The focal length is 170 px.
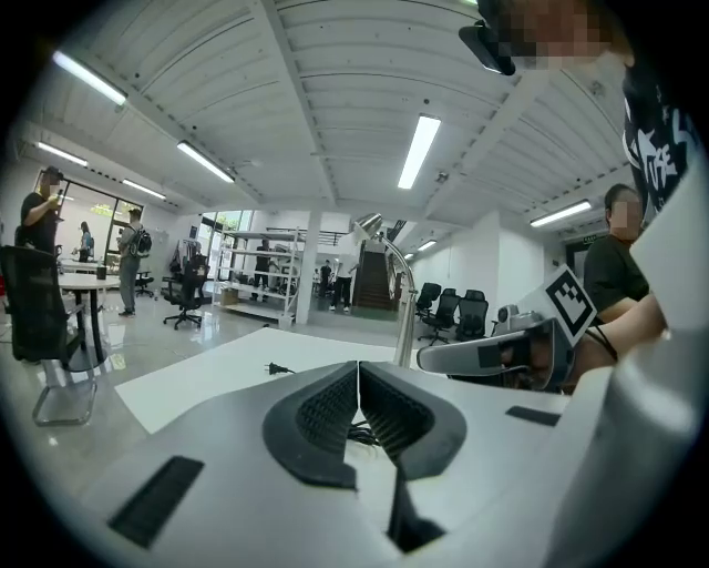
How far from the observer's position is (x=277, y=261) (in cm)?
353.9

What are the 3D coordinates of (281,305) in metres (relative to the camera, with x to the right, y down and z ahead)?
(-1.730, 0.547, 3.751)

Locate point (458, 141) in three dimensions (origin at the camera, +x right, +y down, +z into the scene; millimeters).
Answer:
(1238, -1700, 1460)

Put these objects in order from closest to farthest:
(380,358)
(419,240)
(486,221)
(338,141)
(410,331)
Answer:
(410,331) < (380,358) < (338,141) < (486,221) < (419,240)

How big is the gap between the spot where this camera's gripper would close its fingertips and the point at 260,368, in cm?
39.6

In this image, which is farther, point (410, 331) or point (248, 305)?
point (248, 305)

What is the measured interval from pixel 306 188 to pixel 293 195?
53.3 centimetres

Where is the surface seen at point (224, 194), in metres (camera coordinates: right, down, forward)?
(-3.224, -2.171, 3.221)

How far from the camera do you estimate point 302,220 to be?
476.2cm

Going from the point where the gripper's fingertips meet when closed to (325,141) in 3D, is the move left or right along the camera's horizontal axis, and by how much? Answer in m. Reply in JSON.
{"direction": "left", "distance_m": 0.411}

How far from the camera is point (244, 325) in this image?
102.91 inches

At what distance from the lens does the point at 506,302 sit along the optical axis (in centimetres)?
241.9

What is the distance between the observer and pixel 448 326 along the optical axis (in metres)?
2.905

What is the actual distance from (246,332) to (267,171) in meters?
2.845

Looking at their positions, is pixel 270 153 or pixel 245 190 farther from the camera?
pixel 245 190

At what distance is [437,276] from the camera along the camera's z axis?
4658 millimetres

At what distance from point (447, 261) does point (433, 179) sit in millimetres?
2761

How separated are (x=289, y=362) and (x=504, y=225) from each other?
386.3 cm

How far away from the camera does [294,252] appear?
3028 mm

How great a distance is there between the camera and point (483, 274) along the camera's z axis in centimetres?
288.1

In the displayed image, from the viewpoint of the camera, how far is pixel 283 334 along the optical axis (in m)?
0.648

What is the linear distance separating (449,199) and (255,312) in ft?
14.080

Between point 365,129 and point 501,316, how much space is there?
2.361 m

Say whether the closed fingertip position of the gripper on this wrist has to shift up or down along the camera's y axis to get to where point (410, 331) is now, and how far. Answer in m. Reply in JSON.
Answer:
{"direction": "down", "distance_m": 0.064}

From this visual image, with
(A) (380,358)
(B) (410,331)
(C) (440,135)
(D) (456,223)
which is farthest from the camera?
(D) (456,223)

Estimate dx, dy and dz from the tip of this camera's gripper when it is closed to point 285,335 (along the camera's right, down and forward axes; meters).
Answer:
(-0.296, 0.166, 0.534)
